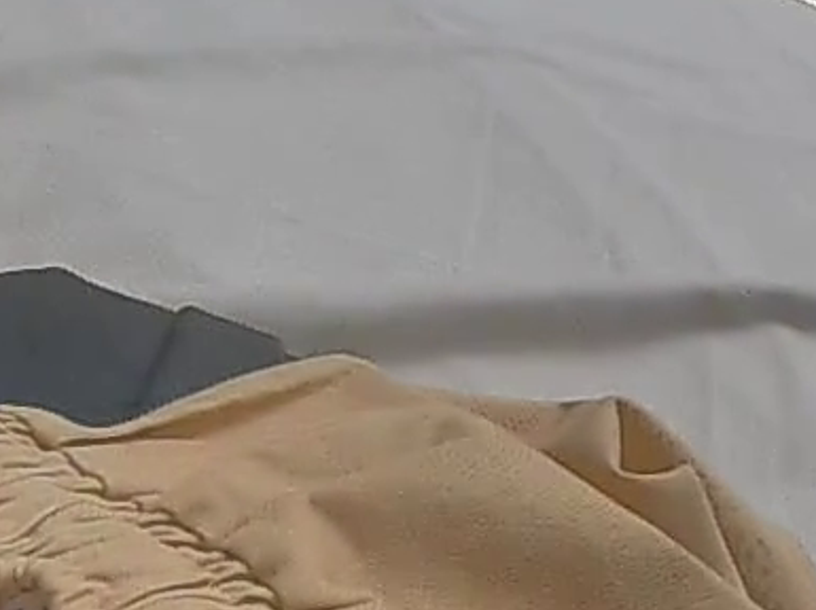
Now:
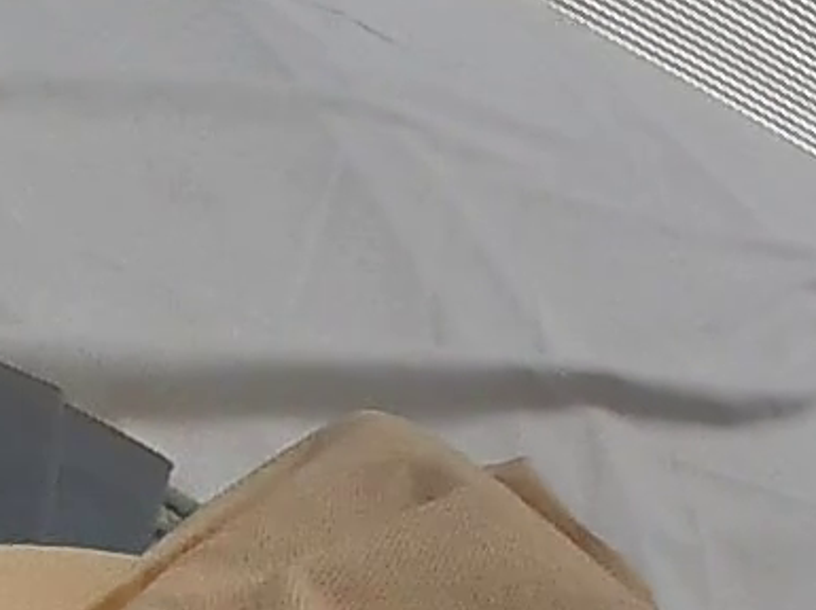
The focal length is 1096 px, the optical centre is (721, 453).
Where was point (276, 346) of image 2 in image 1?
[466, 286]
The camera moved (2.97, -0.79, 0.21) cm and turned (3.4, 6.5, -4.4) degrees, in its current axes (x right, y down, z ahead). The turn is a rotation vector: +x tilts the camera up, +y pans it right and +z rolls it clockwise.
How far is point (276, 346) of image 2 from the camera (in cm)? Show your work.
In image 1: (466, 286)
Lens distortion: too large to triangulate
Depth: about 40.0 cm
